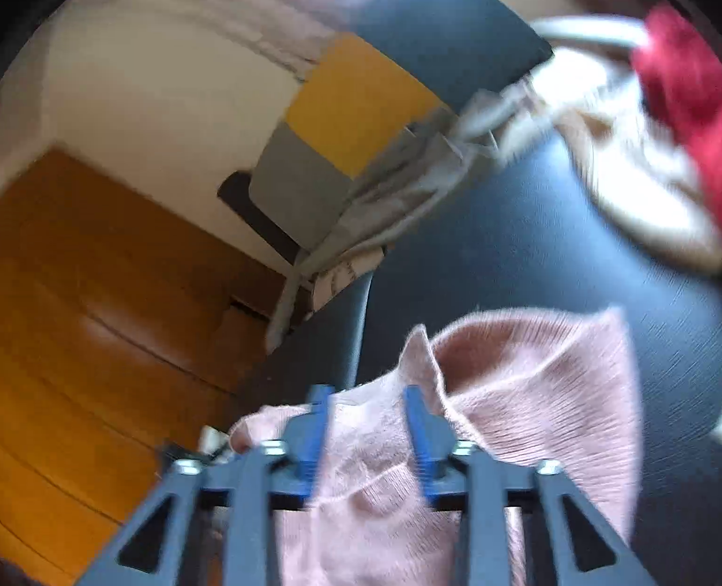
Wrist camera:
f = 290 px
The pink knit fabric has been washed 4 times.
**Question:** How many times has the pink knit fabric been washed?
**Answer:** 4 times

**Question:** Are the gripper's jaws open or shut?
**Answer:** Open

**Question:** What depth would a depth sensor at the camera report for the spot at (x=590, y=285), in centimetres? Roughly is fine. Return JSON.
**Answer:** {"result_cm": 14}

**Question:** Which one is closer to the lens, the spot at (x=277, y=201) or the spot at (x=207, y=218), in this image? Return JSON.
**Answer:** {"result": "spot at (x=277, y=201)"}

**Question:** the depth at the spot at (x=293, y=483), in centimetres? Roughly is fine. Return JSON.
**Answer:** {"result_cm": 6}

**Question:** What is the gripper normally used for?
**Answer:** Grasping and holding objects

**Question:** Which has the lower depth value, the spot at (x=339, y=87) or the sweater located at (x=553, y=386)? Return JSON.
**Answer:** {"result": "sweater located at (x=553, y=386)"}

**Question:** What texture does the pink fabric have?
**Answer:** It has a soft, ribbed knit texture.

